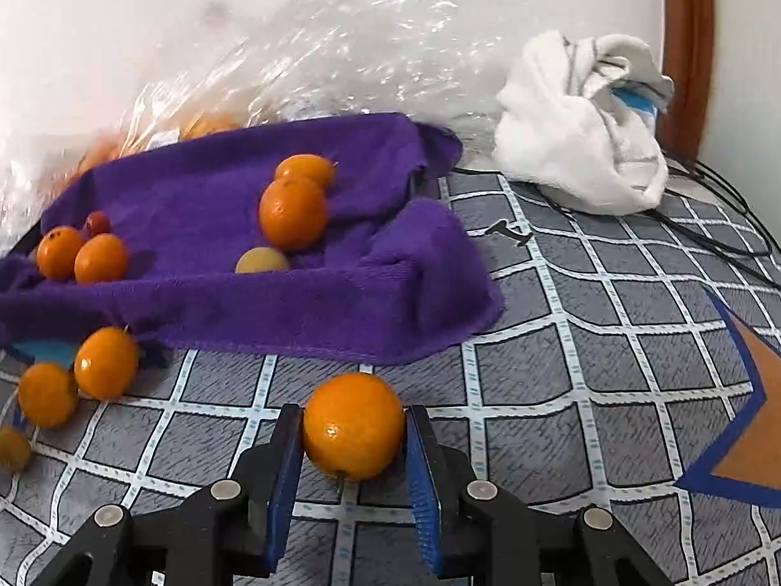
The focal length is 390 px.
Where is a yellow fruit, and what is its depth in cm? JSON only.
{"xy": [354, 418], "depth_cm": 10.6}
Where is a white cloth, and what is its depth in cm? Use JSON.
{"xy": [566, 134], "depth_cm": 19.1}
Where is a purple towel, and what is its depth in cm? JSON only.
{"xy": [396, 284], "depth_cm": 14.5}
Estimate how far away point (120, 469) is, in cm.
13.4
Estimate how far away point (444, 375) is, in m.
0.152
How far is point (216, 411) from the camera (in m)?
0.154
